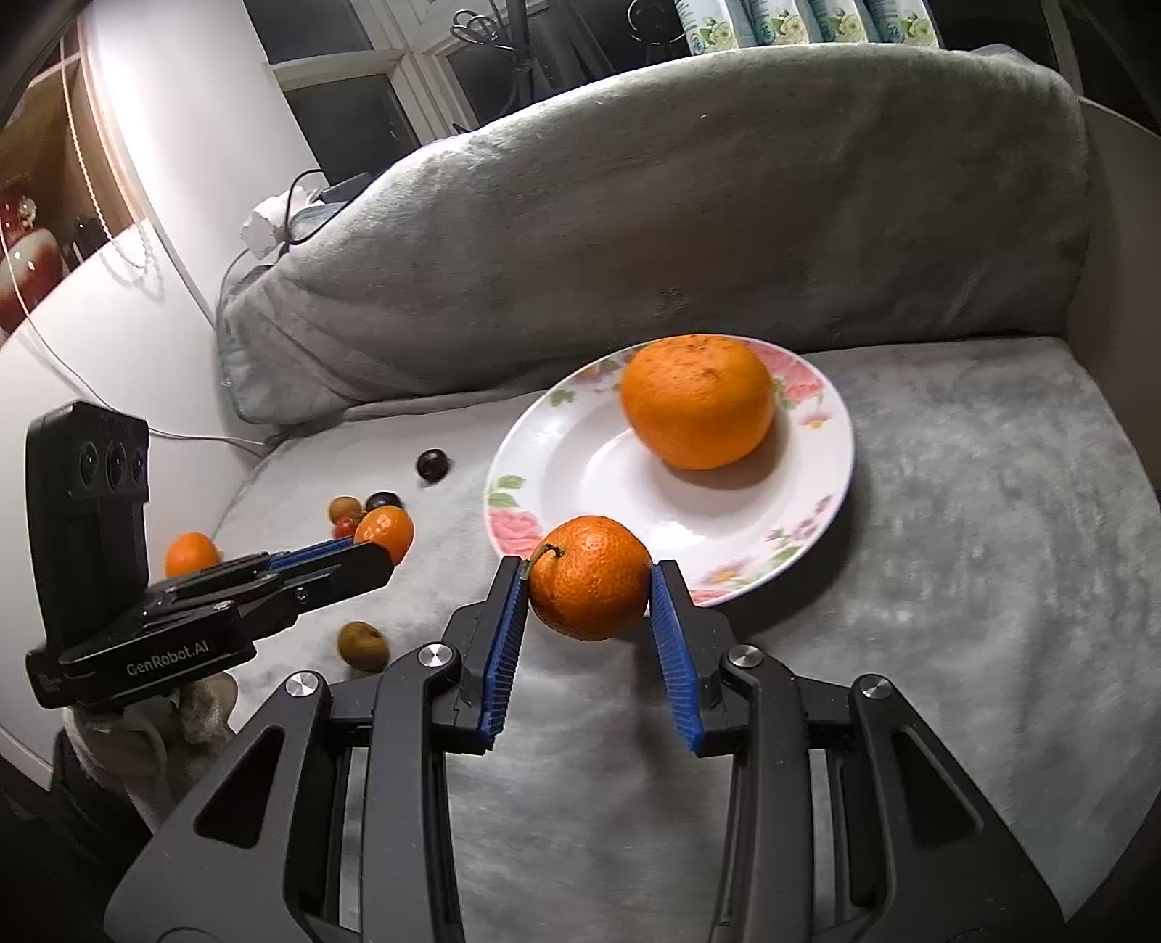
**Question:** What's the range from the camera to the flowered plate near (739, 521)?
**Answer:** approximately 18.9cm

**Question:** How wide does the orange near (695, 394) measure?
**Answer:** approximately 7.1cm

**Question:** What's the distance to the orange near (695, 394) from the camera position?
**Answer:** approximately 18.4cm

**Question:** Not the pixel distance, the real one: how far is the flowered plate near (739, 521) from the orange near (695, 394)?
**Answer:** approximately 6.0cm

